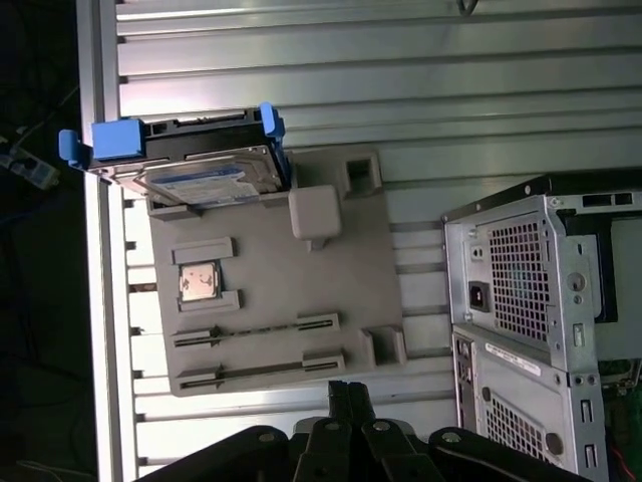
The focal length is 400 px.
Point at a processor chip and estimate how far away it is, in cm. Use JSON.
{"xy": [197, 282], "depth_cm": 35.2}
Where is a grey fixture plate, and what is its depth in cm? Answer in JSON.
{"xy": [270, 272], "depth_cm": 36.3}
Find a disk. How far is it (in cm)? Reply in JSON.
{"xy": [195, 173], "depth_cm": 24.5}
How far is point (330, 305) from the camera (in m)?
0.36
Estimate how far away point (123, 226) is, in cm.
37.1
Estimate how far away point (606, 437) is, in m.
0.20
